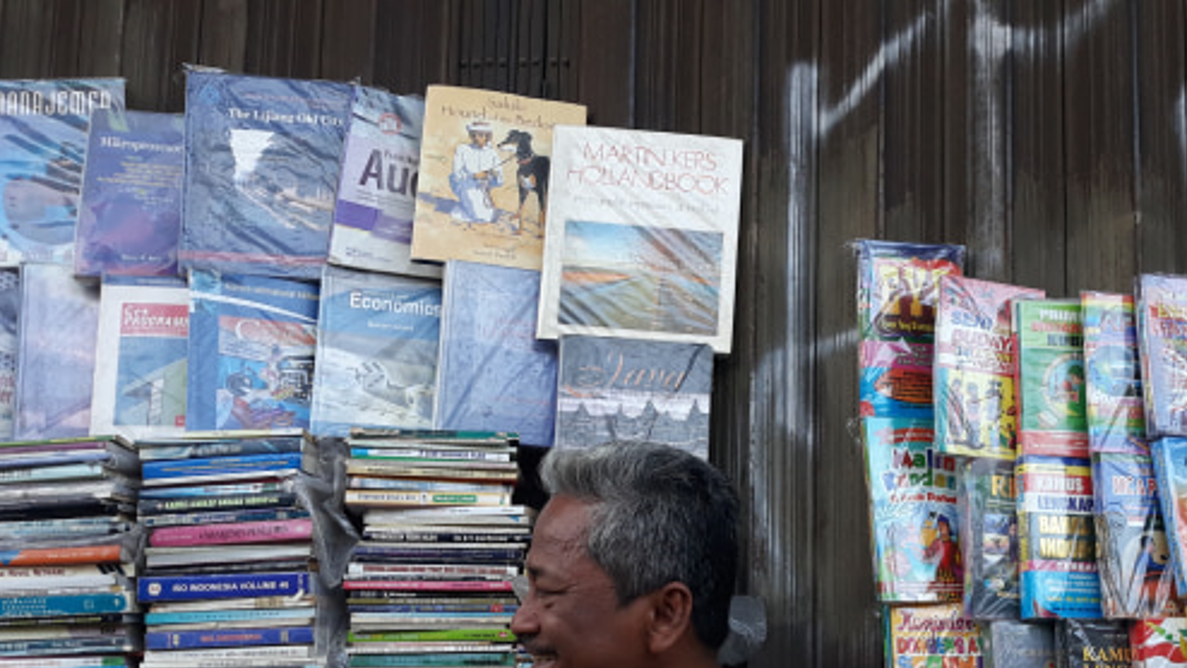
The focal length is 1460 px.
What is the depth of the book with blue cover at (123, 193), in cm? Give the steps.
Edges: (131, 110), (126, 278)
Physical size ≈ 39.9 cm
Size in pixels = √((131 − 126)² + (278 − 110)²) = 168 px
Depth = focal length × physical size / size in pixels = 1460 × 39.9 / 168 = 346.8 cm
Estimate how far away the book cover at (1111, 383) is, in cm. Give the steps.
Edges: (1104, 292), (1119, 452)
Physical size ≈ 35.0 cm
Size in pixels = √((1119 − 1104)² + (452 − 292)²) = 161 px
Depth = focal length × physical size / size in pixels = 1460 × 35.0 / 161 = 317.4 cm
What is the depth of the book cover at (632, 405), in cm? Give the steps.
Edges: (556, 397), (711, 397)
Physical size ≈ 35.1 cm
Size in pixels = 711 − 556 = 155 px
Depth = focal length × physical size / size in pixels = 1460 × 35.1 / 155 = 330.6 cm
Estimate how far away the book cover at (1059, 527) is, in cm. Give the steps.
Edges: (1053, 456), (1061, 618)
Physical size ≈ 34.8 cm
Size in pixels = √((1061 − 1053)² + (618 − 456)²) = 162 px
Depth = focal length × physical size / size in pixels = 1460 × 34.8 / 162 = 313.6 cm
